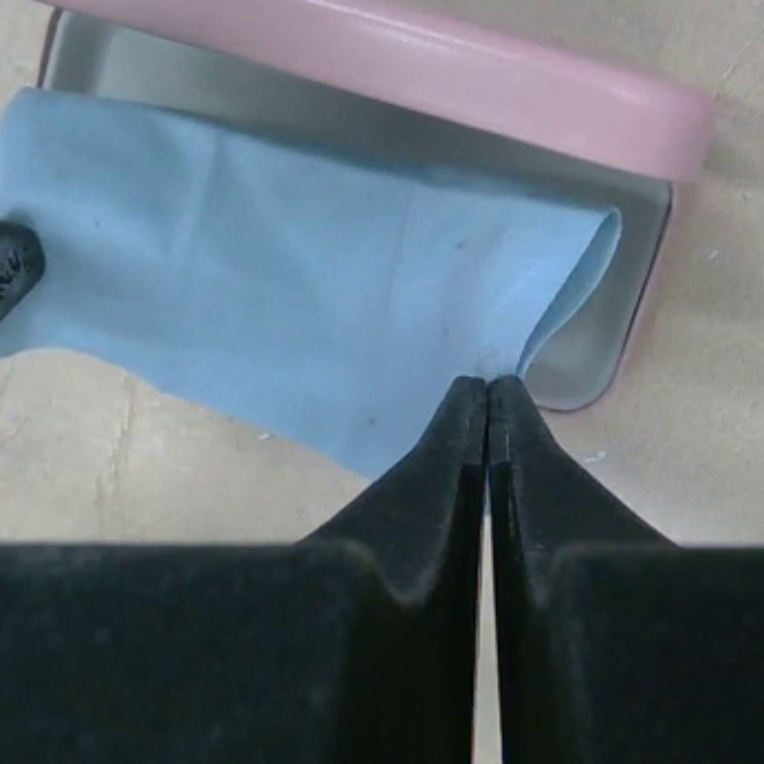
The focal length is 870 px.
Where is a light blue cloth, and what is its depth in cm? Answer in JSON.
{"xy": [300, 291], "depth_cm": 17.0}
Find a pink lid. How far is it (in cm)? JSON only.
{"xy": [428, 62], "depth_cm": 13.2}
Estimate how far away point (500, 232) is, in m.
0.155
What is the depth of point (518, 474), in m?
0.099
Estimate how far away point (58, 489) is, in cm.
25.2
